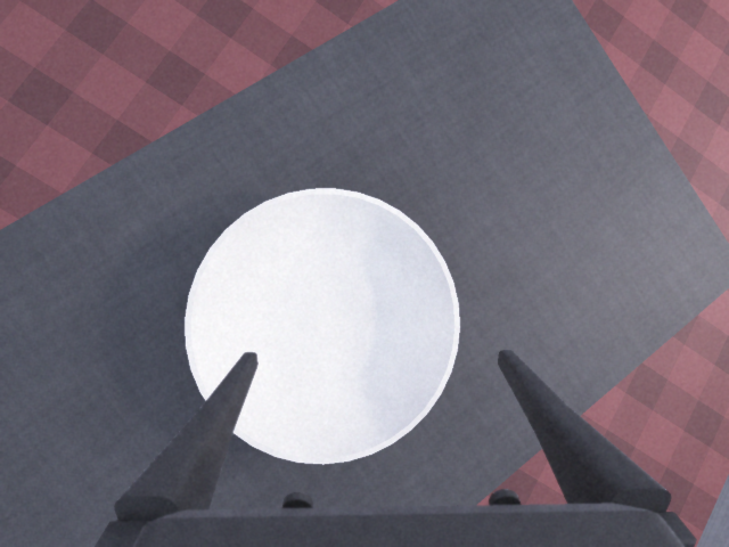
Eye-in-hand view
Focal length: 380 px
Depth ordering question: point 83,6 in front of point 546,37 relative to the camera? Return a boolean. true
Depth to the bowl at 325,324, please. 23.6 centimetres
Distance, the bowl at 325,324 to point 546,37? 25.9 centimetres
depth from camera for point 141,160 23.0 centimetres
